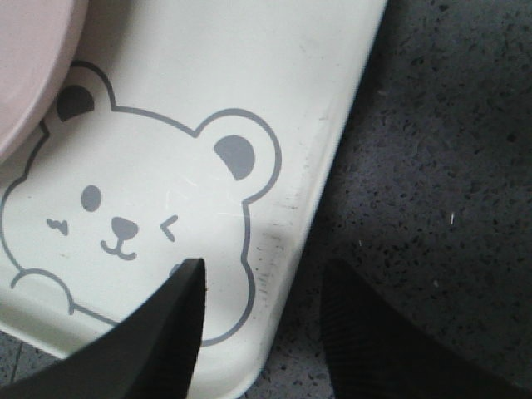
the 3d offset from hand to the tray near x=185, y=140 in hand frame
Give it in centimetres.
The move is 2.9 centimeters to the left, 3.2 centimeters up and 4.9 centimeters forward.
